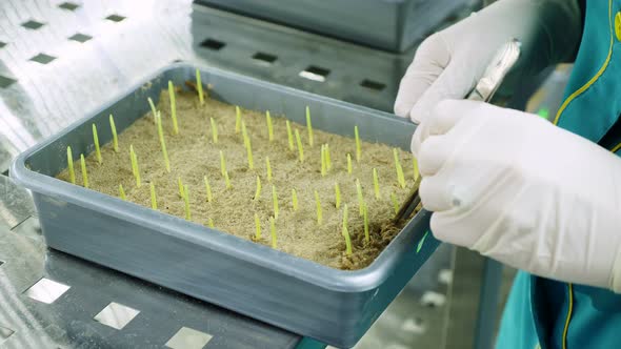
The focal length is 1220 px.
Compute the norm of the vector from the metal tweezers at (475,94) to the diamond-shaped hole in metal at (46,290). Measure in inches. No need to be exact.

15 in

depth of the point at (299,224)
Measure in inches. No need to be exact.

40 in

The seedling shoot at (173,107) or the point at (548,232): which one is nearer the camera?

the point at (548,232)

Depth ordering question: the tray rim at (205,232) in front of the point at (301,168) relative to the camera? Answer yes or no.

yes

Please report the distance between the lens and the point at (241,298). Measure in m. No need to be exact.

0.94 m

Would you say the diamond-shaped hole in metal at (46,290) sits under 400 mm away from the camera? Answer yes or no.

no

